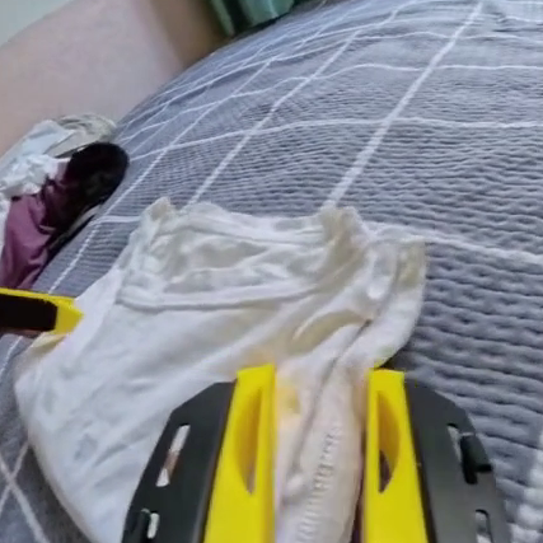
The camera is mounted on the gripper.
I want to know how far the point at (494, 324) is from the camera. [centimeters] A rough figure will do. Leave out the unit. 14
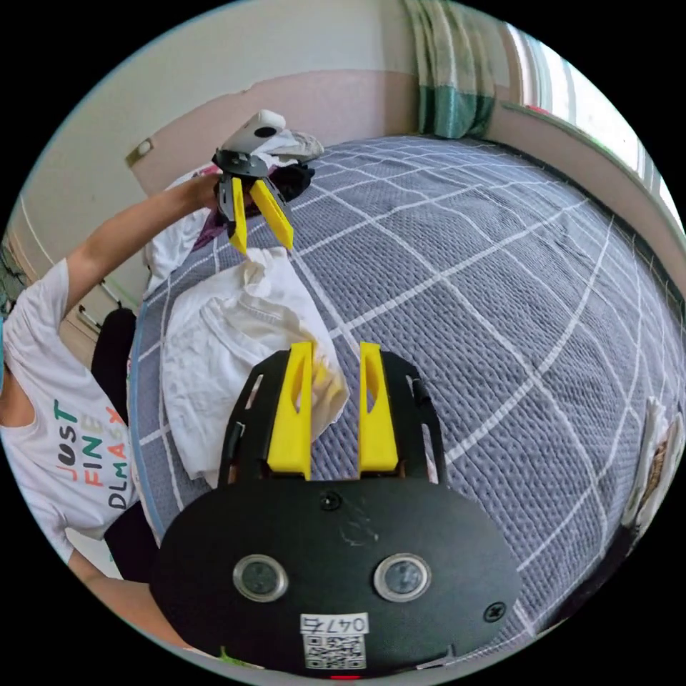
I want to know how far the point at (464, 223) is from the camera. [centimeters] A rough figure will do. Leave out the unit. 28
